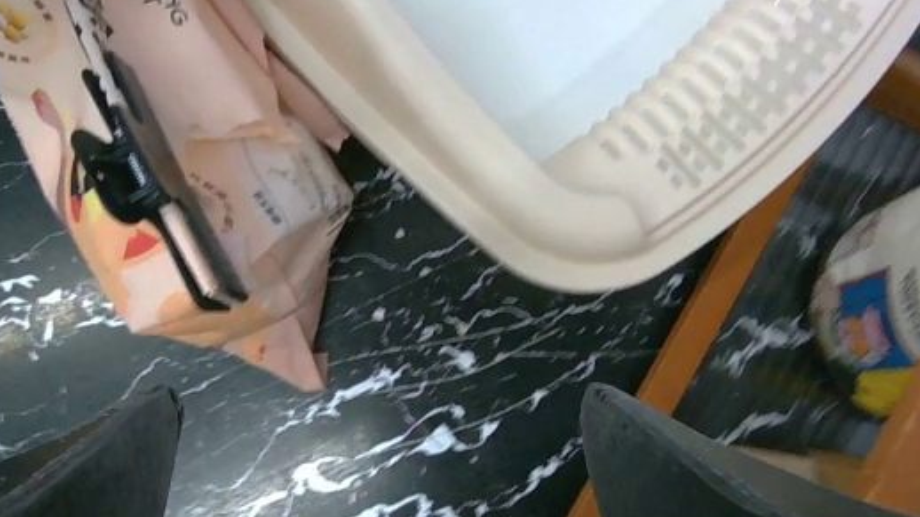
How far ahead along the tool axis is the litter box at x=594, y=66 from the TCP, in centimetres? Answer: 29.7 centimetres
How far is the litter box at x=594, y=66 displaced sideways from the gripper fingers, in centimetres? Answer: right by 12.4 centimetres
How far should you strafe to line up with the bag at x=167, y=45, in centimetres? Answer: left by 8.4 centimetres
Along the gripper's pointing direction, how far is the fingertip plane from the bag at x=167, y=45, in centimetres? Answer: 17.1 centimetres
